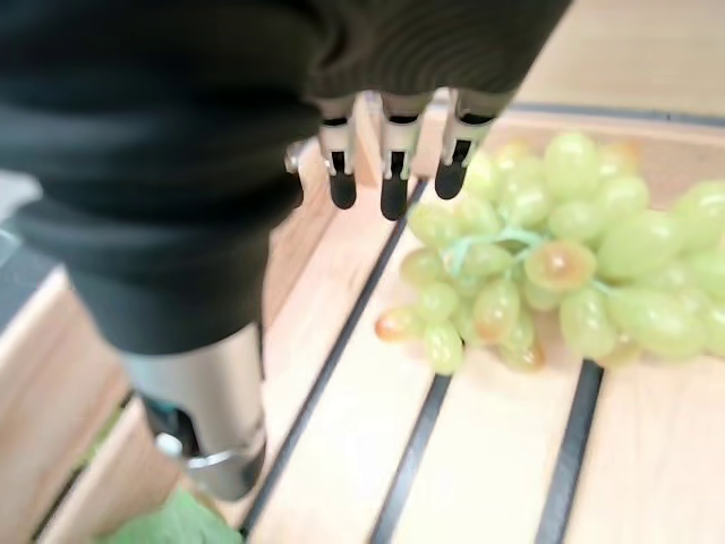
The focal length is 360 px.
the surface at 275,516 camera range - 0.208 m
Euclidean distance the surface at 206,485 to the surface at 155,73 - 0.086 m
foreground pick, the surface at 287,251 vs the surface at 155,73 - the surface at 155,73
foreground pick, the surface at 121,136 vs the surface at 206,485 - the surface at 121,136
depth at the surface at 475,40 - 0.063 m
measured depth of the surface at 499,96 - 0.090 m
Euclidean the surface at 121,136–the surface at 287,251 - 0.214 m
